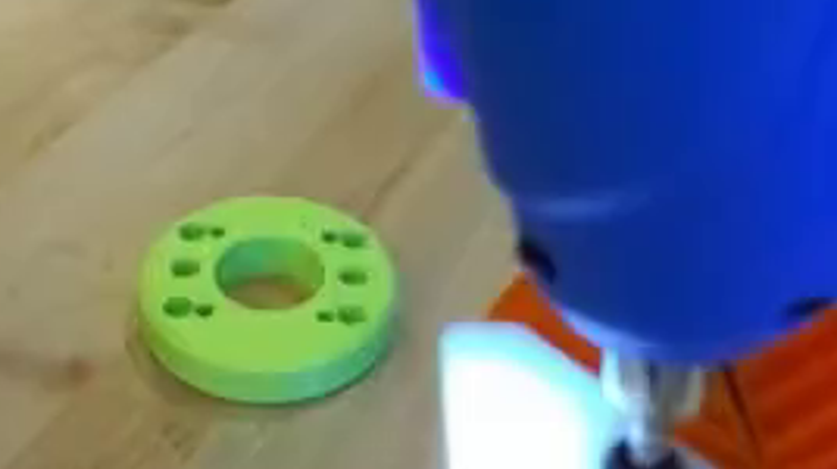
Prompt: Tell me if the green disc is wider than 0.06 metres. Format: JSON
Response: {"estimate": true}

